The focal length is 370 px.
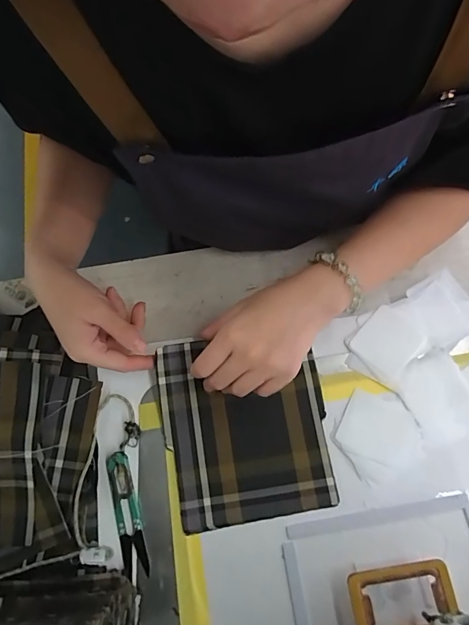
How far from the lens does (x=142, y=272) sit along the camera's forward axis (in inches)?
16.52

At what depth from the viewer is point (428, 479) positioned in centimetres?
33.7

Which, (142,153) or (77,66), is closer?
(77,66)

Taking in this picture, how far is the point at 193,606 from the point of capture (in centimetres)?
31.8

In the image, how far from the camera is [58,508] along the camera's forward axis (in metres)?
0.337

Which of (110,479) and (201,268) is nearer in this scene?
(110,479)

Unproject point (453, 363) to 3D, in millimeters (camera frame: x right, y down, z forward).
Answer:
(211, 49, 360)

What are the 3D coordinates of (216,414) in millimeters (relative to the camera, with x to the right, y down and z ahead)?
(-17, 97, 358)

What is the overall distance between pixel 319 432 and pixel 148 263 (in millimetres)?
253

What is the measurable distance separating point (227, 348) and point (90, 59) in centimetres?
21.2

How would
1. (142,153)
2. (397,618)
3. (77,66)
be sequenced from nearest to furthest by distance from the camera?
(77,66) → (142,153) → (397,618)

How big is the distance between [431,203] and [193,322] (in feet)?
0.838

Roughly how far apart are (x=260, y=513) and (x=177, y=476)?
0.269 feet

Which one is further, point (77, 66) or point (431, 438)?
point (431, 438)

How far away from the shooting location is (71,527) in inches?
13.16

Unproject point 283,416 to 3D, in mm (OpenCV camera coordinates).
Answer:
(47, 98, 355)

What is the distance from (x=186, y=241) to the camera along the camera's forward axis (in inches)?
21.08

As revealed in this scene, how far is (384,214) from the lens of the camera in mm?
338

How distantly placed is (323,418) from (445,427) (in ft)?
0.369

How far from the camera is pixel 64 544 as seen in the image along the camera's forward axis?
1.103 ft

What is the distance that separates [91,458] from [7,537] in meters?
0.096

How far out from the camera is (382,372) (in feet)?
1.181

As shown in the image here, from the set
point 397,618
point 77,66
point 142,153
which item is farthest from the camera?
point 397,618
